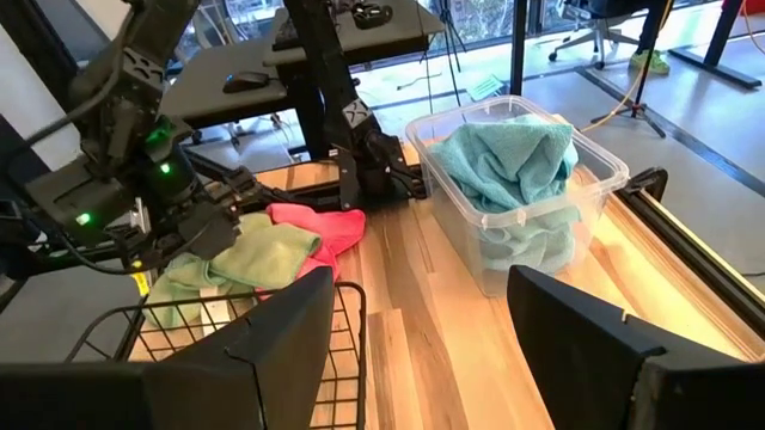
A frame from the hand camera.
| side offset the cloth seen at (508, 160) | right: 123 mm |
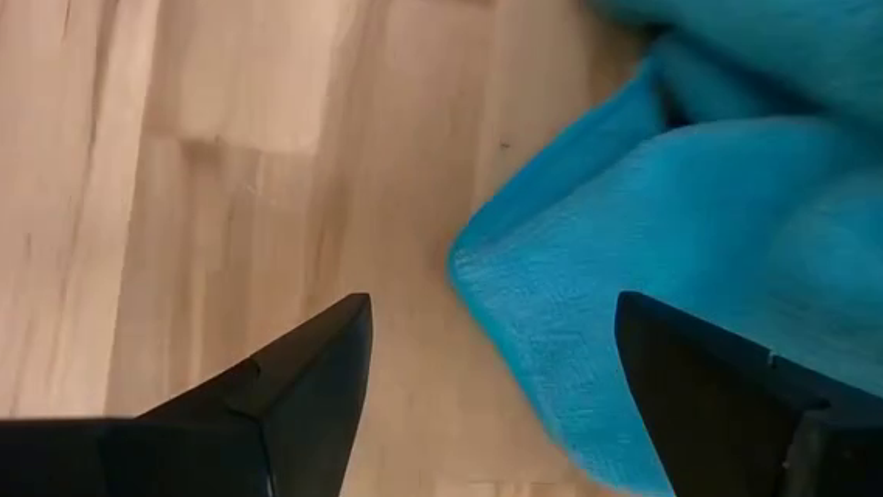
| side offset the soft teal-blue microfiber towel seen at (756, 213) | right: 71 mm |
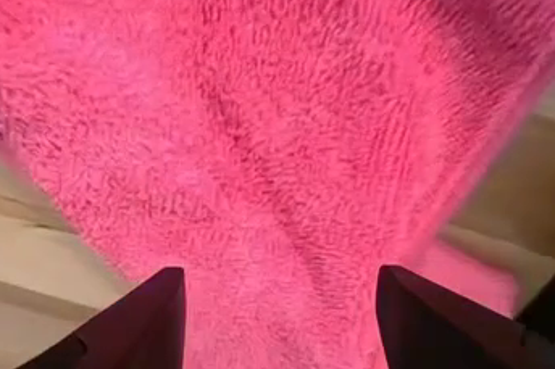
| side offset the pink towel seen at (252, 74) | left: 7 mm |
